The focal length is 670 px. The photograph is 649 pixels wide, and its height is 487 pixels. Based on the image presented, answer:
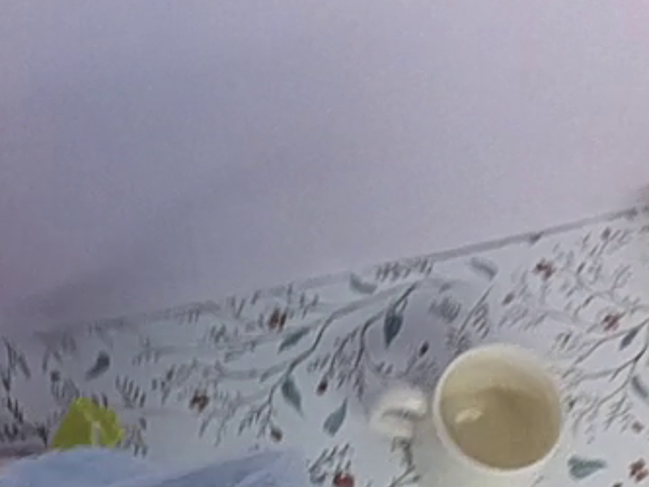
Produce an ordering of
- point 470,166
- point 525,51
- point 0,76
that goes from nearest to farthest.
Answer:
point 0,76, point 525,51, point 470,166

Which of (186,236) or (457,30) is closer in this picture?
(457,30)

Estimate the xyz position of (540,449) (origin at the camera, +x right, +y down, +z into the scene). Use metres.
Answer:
(0.141, 0.133, 0.402)

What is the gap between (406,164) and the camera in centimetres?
47.4

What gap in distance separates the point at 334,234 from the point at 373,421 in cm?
15.0

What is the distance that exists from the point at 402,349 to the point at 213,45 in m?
0.29

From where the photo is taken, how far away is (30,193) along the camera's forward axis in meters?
0.40

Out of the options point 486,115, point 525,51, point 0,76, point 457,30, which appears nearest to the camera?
point 0,76

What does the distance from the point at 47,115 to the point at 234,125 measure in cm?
11.5

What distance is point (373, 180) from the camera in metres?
0.48

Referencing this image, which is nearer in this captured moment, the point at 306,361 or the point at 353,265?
the point at 306,361

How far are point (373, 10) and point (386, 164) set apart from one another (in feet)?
0.44

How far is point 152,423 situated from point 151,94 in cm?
25.7

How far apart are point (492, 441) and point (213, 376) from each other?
21.9cm

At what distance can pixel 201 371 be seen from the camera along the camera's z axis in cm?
51.5

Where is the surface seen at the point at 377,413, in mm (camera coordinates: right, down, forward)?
(36, 115, 440)

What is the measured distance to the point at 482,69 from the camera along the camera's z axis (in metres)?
0.41

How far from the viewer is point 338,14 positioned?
0.36 m

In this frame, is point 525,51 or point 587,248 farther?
point 587,248

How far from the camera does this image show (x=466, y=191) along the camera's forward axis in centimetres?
51.6

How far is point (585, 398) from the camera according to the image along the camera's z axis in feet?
1.63

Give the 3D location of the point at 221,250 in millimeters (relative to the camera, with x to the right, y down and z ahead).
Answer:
(-78, 5, 501)

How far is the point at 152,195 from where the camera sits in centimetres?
43.6
